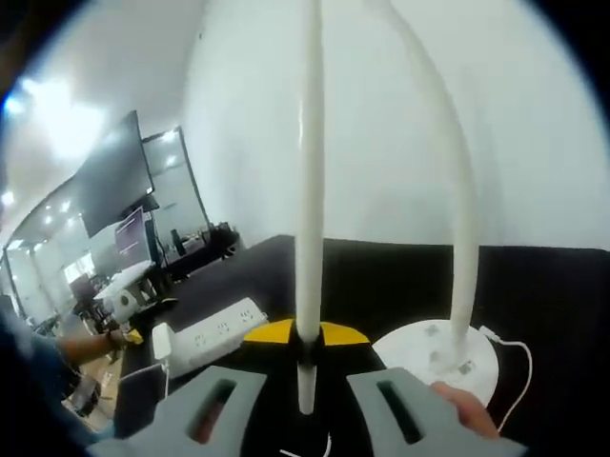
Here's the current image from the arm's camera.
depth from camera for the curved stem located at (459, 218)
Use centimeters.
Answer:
8.9
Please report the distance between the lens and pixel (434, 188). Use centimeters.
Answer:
32.5
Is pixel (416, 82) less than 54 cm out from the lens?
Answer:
yes
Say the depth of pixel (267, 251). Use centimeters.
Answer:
71.9
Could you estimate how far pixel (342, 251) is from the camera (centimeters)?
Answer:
49.9
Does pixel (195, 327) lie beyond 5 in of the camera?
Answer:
yes
